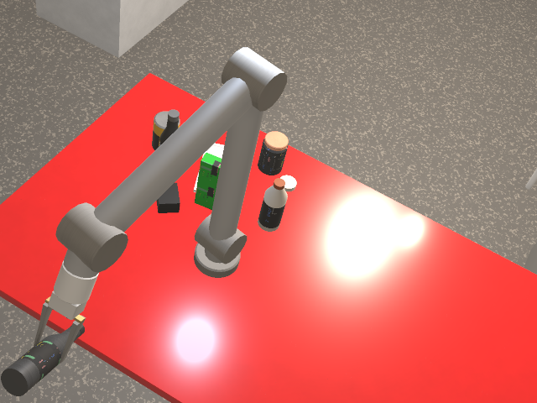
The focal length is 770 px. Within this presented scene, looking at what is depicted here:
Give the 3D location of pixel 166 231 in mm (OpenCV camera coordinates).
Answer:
(-273, 80, 2075)

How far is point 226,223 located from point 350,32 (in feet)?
7.663

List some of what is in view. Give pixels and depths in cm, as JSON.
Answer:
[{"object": "jar", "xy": [273, 153], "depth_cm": 219.1}, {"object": "bottle", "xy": [273, 206], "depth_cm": 205.1}]

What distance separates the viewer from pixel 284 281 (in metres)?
2.034

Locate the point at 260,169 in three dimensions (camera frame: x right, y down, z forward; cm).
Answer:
(-2.3, -9.4, 226.2)

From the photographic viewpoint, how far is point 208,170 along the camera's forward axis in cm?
203.9

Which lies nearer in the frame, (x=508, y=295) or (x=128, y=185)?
(x=128, y=185)

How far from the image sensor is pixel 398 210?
2.268 meters

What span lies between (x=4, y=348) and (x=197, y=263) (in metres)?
0.918

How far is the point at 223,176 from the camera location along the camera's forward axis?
1.762 meters

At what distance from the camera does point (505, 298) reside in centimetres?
212.4

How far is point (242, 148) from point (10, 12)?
237.3 centimetres

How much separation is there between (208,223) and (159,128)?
1.261 ft

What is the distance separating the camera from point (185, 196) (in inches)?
85.16

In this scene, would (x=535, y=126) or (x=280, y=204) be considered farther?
(x=535, y=126)

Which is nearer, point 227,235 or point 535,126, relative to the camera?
point 227,235

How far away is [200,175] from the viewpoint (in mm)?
2063

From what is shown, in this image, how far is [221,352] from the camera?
6.132 ft
